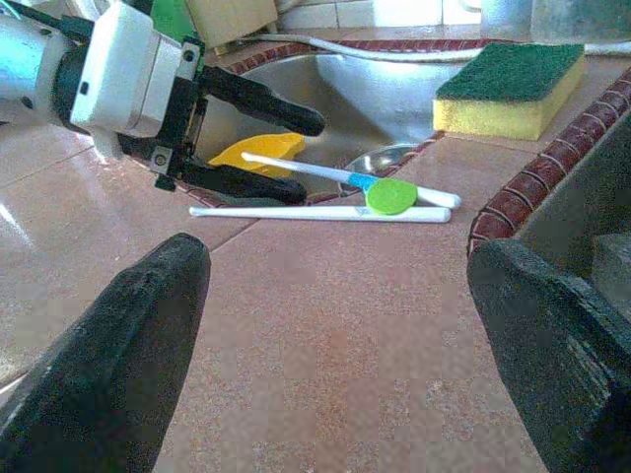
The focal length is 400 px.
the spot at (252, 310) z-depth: 6.7 inches
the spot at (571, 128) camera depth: 9.0 inches
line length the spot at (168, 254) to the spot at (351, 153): 20.6 inches
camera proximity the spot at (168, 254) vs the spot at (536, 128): The spot at (168, 254)
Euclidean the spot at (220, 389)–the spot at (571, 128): 9.3 inches
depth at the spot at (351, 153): 23.1 inches
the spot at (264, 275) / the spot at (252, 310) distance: 0.8 inches
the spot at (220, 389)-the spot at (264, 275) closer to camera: The spot at (220, 389)
